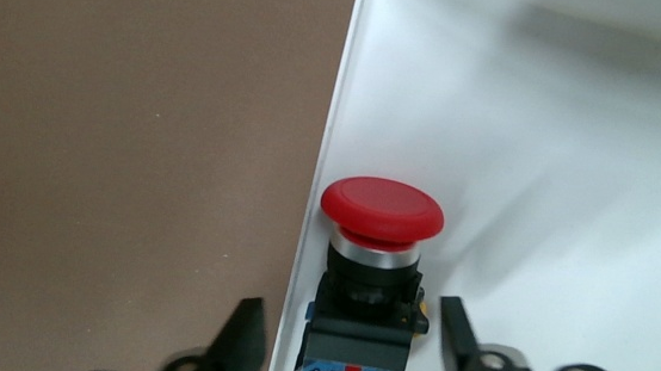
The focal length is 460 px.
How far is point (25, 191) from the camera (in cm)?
32.2
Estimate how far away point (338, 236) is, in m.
0.147
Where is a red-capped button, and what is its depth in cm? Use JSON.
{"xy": [384, 211], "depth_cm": 14.2}
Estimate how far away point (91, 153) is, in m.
0.315
